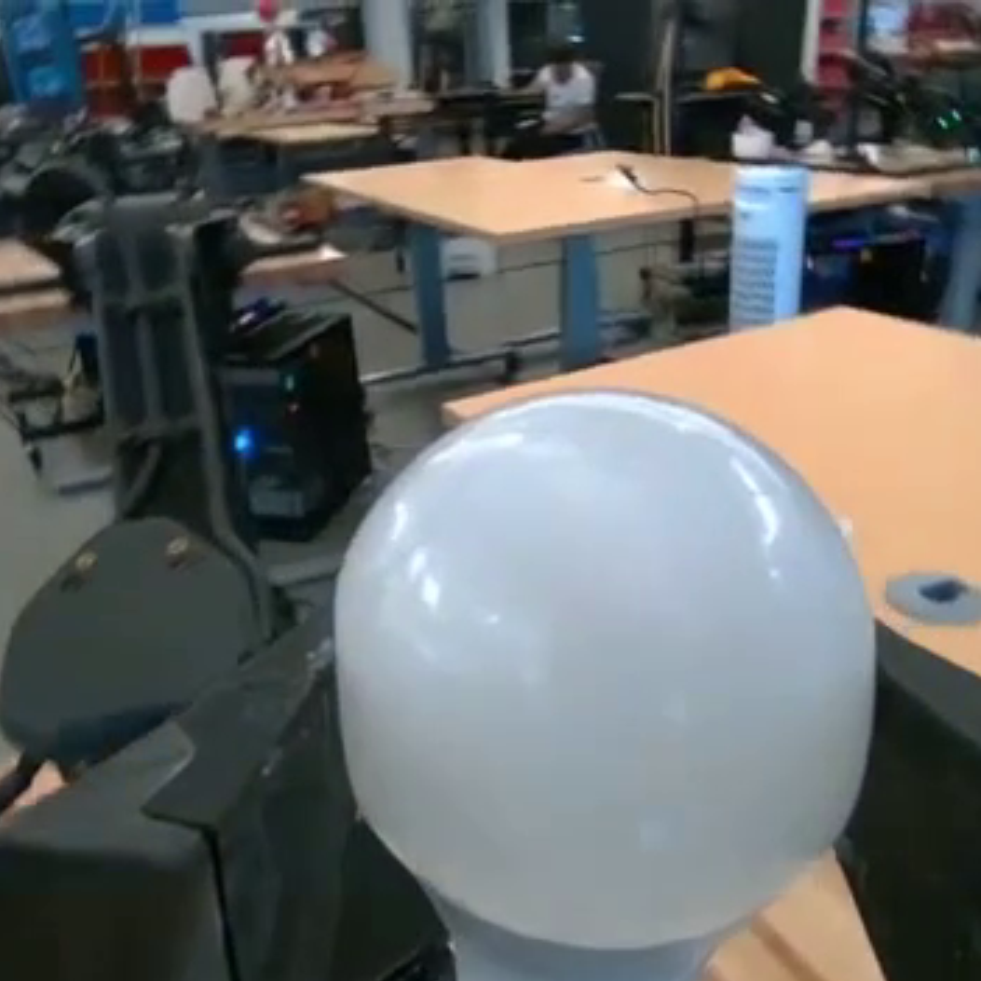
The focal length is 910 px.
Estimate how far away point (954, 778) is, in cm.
7.0
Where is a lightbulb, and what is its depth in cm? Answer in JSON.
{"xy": [607, 616], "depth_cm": 7.5}
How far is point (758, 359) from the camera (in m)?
1.039
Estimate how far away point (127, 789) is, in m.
0.066
